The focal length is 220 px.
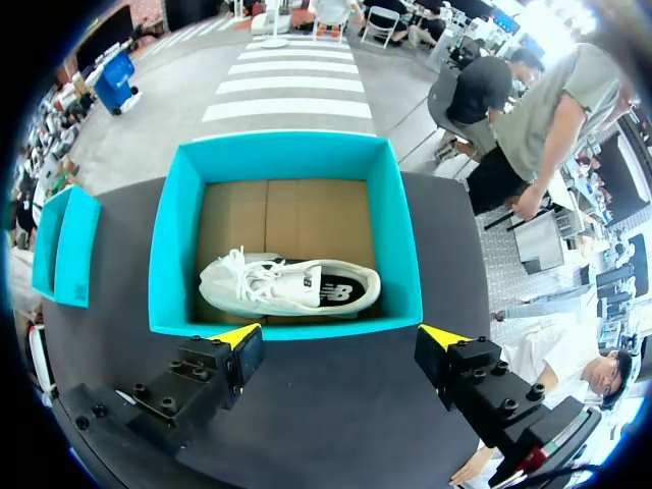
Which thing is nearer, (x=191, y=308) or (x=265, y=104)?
(x=191, y=308)

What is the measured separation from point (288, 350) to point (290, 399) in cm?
10.0

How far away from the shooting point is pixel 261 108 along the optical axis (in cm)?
143.1

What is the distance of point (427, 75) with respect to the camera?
7.039 feet

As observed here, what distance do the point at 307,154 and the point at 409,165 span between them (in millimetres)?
1412

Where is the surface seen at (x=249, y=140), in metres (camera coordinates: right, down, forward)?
(-0.149, -0.180, 0.294)

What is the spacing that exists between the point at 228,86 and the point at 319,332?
2390 millimetres

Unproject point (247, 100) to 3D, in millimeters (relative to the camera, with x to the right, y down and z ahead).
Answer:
(-831, -1338, 1433)

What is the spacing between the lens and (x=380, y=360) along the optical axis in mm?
368

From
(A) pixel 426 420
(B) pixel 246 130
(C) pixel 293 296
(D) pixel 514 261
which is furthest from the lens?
(D) pixel 514 261

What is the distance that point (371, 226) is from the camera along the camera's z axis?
430mm

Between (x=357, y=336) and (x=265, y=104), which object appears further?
(x=265, y=104)

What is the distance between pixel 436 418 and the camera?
0.348 m

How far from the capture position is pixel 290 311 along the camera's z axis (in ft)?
0.873

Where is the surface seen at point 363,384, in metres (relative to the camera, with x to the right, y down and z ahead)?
(0.043, 0.255, 0.350)

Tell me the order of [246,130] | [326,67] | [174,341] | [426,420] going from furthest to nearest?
[326,67], [246,130], [426,420], [174,341]

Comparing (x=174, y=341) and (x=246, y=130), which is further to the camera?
(x=246, y=130)

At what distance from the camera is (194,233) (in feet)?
1.120

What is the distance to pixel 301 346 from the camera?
35.1 centimetres

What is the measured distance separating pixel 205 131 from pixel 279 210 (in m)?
1.596

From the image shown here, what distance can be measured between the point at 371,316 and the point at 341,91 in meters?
2.075

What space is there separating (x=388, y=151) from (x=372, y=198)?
11.4cm

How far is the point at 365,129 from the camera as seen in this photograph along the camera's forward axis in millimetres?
1542
